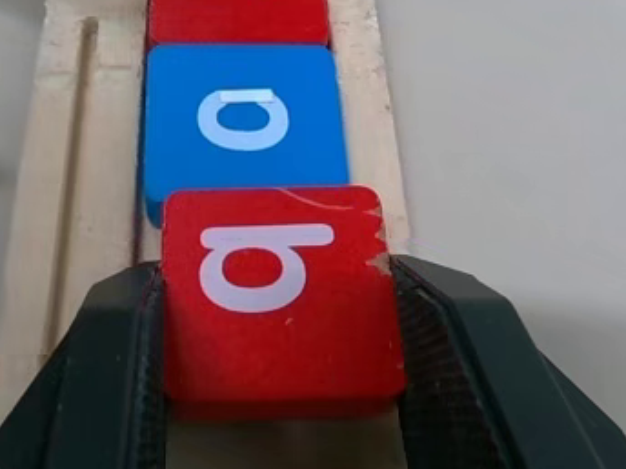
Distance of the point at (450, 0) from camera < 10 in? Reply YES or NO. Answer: YES
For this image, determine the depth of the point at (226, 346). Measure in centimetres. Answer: The camera is 9 cm from the point at (226, 346).
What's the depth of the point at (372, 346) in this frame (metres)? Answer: Close to 0.09 m.
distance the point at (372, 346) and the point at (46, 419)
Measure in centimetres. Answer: It comes to 4 cm.
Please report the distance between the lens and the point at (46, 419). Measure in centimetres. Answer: It's about 6 cm away.
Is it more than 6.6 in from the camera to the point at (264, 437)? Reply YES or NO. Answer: NO
